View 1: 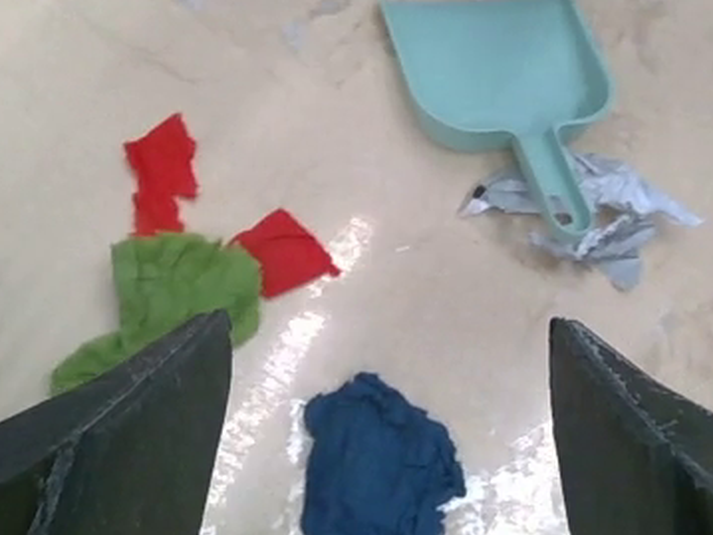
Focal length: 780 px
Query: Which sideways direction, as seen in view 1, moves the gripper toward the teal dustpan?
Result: right
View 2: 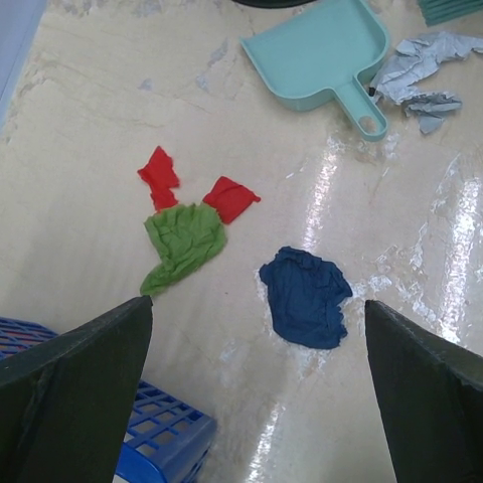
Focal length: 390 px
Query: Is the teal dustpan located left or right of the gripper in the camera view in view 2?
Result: right
